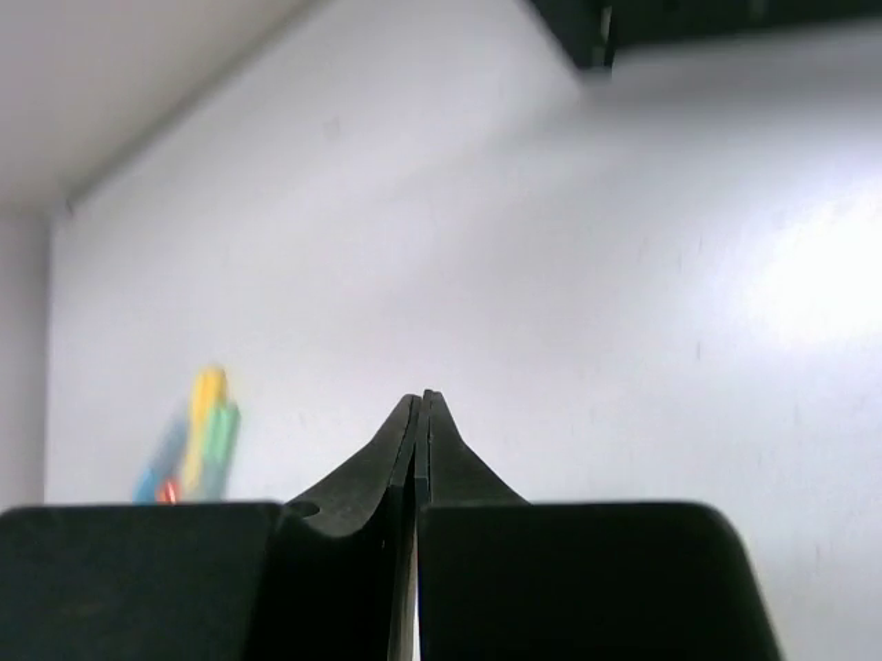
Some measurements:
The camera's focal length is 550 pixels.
For alignment with the yellow highlighter, what lateral step should the arm take?
a. 189 mm left
b. 189 mm right
=> a. 189 mm left
Suppose you drive the end effector forward by 400 mm. Would you still come up short of the yellow highlighter?
a. No
b. Yes
=> a. No
